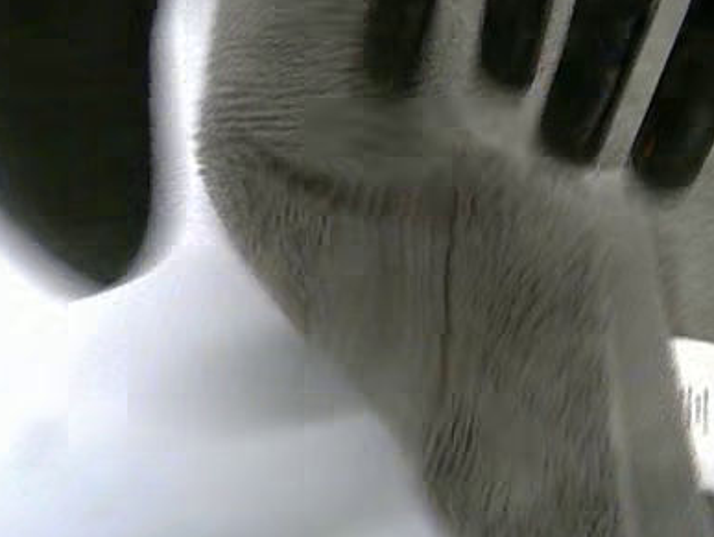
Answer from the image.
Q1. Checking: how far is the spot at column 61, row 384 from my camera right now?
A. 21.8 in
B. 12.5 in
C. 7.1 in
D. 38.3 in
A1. C. 7.1 in

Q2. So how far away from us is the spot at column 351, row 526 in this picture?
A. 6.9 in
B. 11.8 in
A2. A. 6.9 in

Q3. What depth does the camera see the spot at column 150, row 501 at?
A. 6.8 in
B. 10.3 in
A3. A. 6.8 in

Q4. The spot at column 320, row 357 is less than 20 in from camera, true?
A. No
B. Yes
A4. B. Yes

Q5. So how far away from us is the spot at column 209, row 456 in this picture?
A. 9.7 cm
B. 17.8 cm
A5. B. 17.8 cm

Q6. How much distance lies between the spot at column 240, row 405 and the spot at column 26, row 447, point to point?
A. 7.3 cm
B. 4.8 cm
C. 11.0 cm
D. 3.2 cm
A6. B. 4.8 cm

